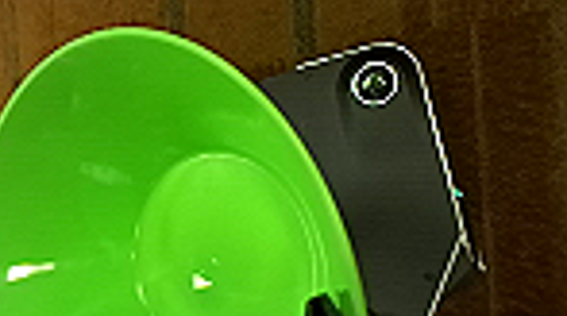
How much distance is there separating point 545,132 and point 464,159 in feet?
0.435

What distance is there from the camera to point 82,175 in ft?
0.580

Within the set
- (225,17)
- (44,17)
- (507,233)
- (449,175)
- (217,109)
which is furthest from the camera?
(44,17)

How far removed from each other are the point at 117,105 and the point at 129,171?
35 mm

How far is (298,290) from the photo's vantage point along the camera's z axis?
0.514 feet

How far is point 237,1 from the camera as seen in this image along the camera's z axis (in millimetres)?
791

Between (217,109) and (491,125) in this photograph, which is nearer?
(217,109)

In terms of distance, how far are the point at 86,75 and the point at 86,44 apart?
0.054 feet

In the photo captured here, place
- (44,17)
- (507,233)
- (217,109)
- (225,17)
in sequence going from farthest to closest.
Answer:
(44,17) → (225,17) → (507,233) → (217,109)

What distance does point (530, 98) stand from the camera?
59.9 centimetres

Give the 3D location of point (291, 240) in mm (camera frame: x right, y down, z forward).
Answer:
(4, 38, 158)

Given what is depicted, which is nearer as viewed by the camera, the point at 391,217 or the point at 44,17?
the point at 391,217

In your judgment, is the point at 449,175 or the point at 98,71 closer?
the point at 98,71

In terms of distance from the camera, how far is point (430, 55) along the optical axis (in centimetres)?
65.2

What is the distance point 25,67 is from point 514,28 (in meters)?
1.259

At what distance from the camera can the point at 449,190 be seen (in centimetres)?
44.8

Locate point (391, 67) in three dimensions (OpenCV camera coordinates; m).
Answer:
(0.144, -0.122, 0.466)

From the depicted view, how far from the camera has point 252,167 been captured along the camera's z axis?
0.546 feet

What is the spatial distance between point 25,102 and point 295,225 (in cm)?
13.5

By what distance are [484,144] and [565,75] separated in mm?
166

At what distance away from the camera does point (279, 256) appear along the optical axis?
16.1 cm

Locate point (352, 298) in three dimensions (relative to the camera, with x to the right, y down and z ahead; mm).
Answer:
(22, 45, 111)

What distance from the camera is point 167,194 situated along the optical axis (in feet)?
0.600
